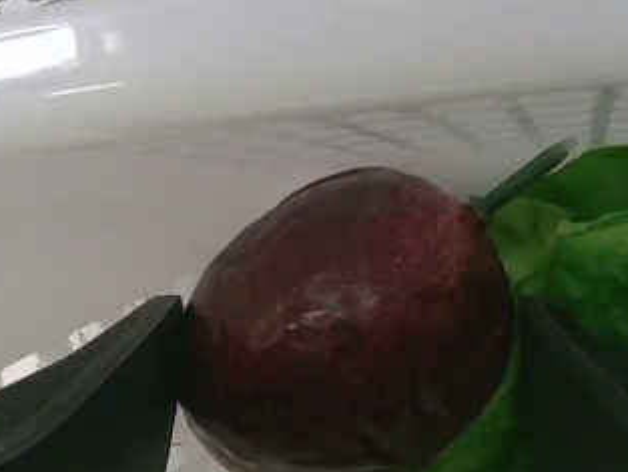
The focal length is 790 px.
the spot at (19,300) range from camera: 0.123 meters
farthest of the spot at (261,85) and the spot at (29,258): the spot at (29,258)
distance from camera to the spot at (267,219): 0.131 meters
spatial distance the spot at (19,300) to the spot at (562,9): 0.093 meters
